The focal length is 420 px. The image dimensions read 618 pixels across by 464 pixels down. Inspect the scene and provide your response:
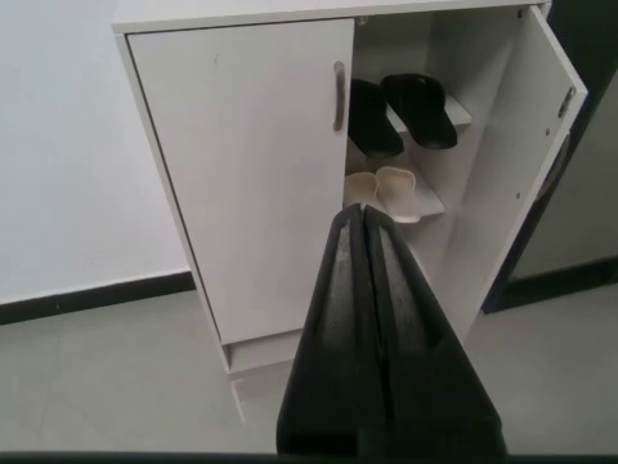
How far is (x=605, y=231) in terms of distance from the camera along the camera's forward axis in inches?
37.97

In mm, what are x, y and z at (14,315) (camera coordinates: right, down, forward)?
(-729, 207, 1075)

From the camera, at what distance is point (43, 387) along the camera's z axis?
983 millimetres

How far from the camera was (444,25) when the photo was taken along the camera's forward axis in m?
0.755

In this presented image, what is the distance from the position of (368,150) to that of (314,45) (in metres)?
0.183

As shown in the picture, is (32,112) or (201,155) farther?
(32,112)

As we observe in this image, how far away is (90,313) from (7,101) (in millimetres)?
574

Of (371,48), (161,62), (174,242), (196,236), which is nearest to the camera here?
(161,62)

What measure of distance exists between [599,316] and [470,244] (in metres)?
0.616

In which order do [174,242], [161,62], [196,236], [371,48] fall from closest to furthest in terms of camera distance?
[161,62] → [196,236] → [371,48] → [174,242]

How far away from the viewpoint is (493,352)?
1.041 m

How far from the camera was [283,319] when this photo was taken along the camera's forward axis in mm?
865

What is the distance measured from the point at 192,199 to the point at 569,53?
2.175ft

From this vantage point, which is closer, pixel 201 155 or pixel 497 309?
pixel 201 155

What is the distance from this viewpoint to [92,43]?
701mm

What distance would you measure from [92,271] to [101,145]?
1.193ft

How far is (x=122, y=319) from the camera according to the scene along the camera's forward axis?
1098mm

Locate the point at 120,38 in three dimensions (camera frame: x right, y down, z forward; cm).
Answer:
(-18.4, -19.0, 42.3)

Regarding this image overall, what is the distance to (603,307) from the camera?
1.141m

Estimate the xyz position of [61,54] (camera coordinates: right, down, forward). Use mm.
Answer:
(-400, -287, 703)

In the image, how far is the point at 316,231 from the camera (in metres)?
0.708

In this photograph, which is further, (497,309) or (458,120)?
(497,309)

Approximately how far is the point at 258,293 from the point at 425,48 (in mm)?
578
